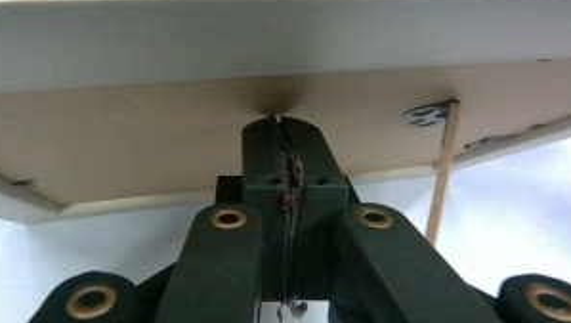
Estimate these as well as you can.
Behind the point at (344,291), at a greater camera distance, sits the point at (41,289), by 0.110 m.
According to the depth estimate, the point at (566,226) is 0.273 m from the camera.
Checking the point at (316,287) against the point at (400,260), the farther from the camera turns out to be the point at (316,287).
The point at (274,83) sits 0.088 m from the camera.
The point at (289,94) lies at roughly 0.096 m from the camera.
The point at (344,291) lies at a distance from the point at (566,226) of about 0.251 m.
